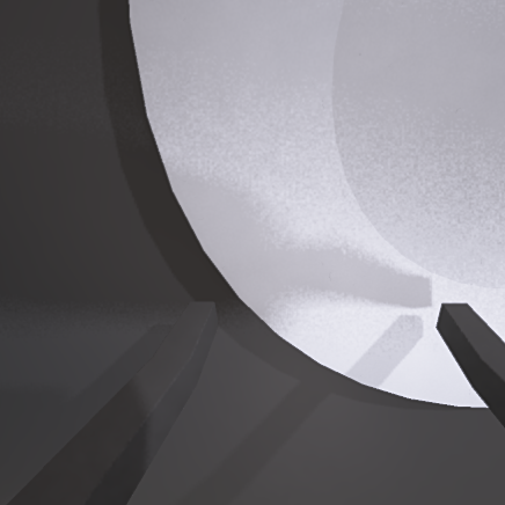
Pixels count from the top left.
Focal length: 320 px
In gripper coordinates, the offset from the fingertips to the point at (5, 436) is 7.3 inches left, 4.3 inches down and 1.0 inches forward.
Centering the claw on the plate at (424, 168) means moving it 1.3 inches right and 1.9 inches up.
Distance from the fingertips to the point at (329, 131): 2.5 inches.
